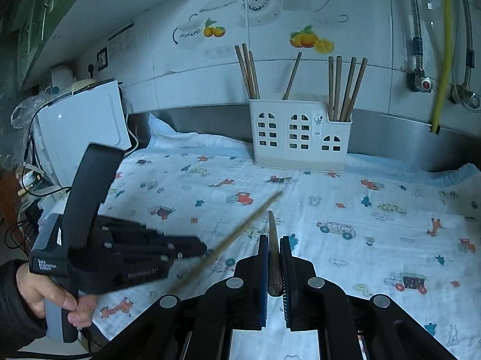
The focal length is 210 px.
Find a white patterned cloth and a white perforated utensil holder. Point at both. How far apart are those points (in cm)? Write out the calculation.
White patterned cloth: at (393, 228), depth ~ 27.0 cm
White perforated utensil holder: at (293, 135), depth ~ 38.6 cm
Gap across the image ~ 20.9 cm
Depth gap = 38.6 - 27.0 = 11.6 cm
Total distance = sqrt(gap across the image**2 + depth gap**2) = sqrt(20.9**2 + 11.6**2) = 23.9 cm
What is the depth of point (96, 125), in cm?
44.8
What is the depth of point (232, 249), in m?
0.258
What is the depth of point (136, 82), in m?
0.551
